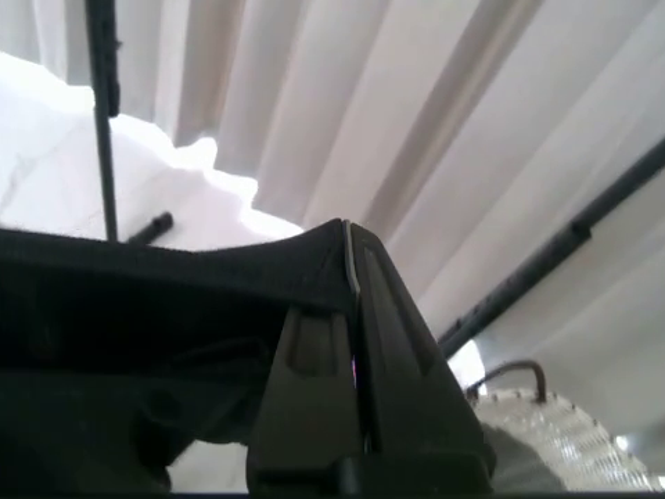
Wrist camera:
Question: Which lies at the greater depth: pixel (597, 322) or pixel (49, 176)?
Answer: Pixel (49, 176).

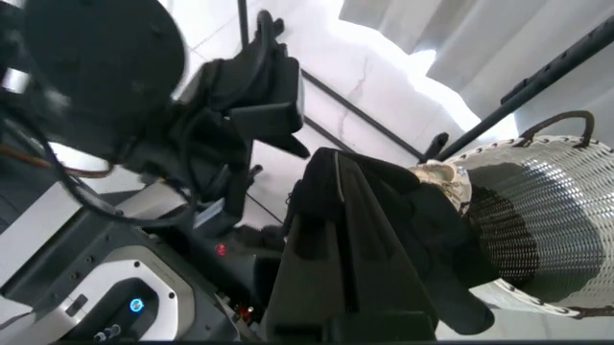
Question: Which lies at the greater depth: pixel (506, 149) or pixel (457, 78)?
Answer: Pixel (457, 78).

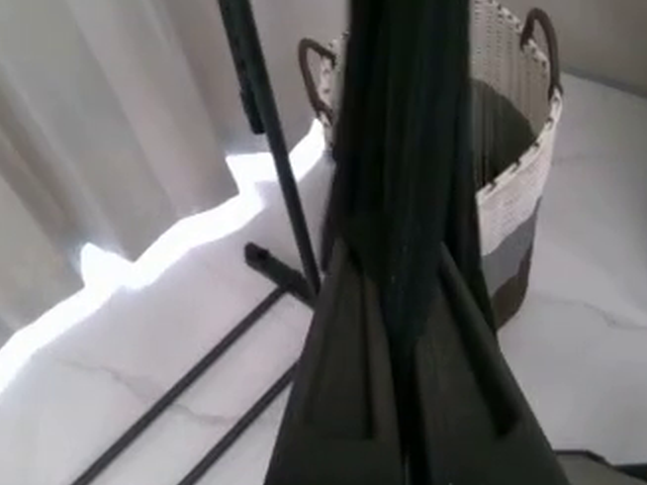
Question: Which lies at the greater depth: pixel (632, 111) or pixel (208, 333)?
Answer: Pixel (632, 111).

